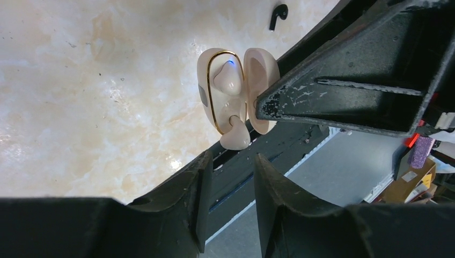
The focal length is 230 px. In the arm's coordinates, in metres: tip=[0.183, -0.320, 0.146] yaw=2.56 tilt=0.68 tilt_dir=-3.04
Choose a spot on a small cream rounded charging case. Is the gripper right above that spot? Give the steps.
Small cream rounded charging case: at (233, 84)
Spot straight below the gripper: (166, 99)
Offset right in the image ~ 0.002 m
Offset up in the image ~ 0.048 m
Image right, in the arm's axes = (cos(yaw), sin(yaw)) = (cos(2.56), sin(2.56)) = (-0.836, 0.549)
Image up, in the arm's axes = (-sin(yaw), cos(yaw)) = (-0.549, -0.836)
Move = offset right * image right + offset up * image up = 0.002 * (-0.836, 0.549) + 0.048 * (-0.549, -0.836) = (-0.028, -0.039) m
New position = tip + move = (0.183, -0.320) + (-0.028, -0.039) = (0.155, -0.359) m
Length of the move = sqrt((-0.028)**2 + (-0.039)**2) = 0.048 m
Lined up (within 0.02 m)? 0.048 >= 0.02, so no
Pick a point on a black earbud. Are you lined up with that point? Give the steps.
Black earbud: at (280, 11)
Spot straight below the gripper: (166, 99)
Offset right in the image ~ 0.144 m
Offset up in the image ~ 0.086 m
Image right, in the arm's axes = (cos(yaw), sin(yaw)) = (cos(2.56), sin(2.56)) = (-0.836, 0.549)
Image up, in the arm's axes = (-sin(yaw), cos(yaw)) = (-0.549, -0.836)
Move = offset right * image right + offset up * image up = 0.144 * (-0.836, 0.549) + 0.086 * (-0.549, -0.836) = (-0.168, 0.007) m
New position = tip + move = (0.183, -0.320) + (-0.168, 0.007) = (0.015, -0.313) m
Length of the move = sqrt((-0.168)**2 + 0.007**2) = 0.168 m
Lined up (within 0.02 m)? 0.168 >= 0.02, so no
